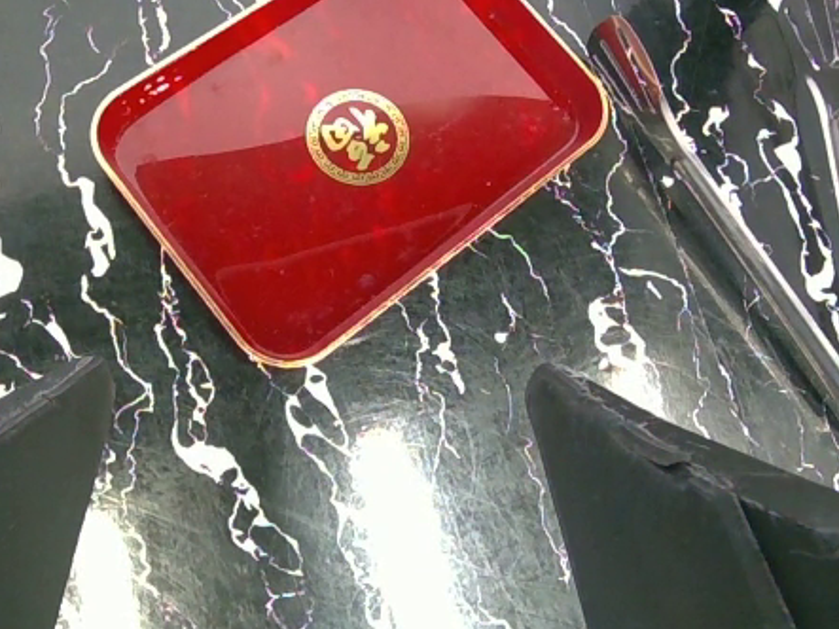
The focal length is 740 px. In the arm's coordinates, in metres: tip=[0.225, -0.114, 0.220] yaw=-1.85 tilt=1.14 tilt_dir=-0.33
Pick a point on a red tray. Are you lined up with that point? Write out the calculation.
Red tray: pixel (273, 205)
Going straight down, the gripper lands at: (274, 447)
Offset right in the image ≈ -0.005 m
Offset up in the image ≈ 0.121 m
Image right, in the arm's axes = (cos(yaw), sin(yaw)) = (cos(-1.85), sin(-1.85)) = (-0.276, -0.961)
Image up, in the arm's axes = (-sin(yaw), cos(yaw)) = (0.961, -0.276)
Move = offset right × image right + offset up × image up = -0.005 × (-0.276, -0.961) + 0.121 × (0.961, -0.276) = (0.118, -0.029) m
Goal = tip + move = (0.225, -0.114) + (0.118, -0.029) = (0.343, -0.143) m
Distance to move = √(0.118² + (-0.029)²) = 0.122 m
Lined up (within 0.02 m)? 0.122 ≥ 0.02, so no
